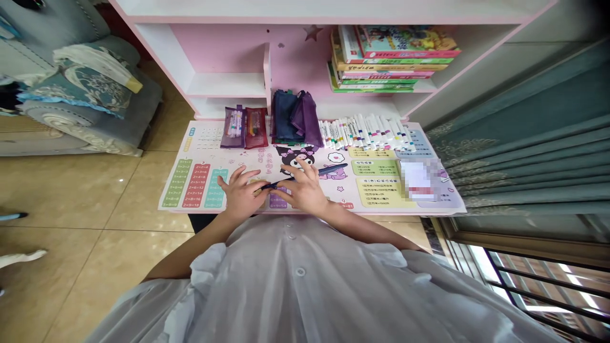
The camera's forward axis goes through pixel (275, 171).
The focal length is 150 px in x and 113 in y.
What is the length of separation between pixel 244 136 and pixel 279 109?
15.9 centimetres

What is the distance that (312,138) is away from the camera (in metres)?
0.470

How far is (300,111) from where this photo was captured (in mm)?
458

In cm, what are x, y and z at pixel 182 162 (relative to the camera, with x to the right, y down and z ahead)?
(-28.2, -3.5, 45.0)

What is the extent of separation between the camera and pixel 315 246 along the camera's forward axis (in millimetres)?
223

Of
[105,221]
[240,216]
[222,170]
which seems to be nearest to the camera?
[240,216]

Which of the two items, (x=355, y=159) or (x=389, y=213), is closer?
(x=389, y=213)

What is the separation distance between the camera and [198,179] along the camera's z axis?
0.428 metres

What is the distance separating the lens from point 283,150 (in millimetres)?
473

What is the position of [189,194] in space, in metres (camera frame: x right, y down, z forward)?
(-0.238, 0.086, 0.408)

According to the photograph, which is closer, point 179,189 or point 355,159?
point 179,189

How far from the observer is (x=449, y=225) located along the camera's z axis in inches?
43.10

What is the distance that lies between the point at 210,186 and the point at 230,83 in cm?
43.9

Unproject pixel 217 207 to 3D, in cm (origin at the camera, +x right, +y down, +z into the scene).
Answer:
(-15.6, 12.8, 39.4)

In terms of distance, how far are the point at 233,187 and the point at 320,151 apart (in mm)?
316

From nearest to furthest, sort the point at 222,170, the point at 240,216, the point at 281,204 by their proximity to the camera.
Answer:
1. the point at 240,216
2. the point at 281,204
3. the point at 222,170

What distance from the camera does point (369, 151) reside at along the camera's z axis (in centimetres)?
47.3

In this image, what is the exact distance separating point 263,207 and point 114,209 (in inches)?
52.06

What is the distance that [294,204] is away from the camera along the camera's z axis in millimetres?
295

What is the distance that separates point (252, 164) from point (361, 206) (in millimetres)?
344

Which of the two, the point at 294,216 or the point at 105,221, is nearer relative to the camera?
the point at 294,216

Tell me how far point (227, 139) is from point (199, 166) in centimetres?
14.4

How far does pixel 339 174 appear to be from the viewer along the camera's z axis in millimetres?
439
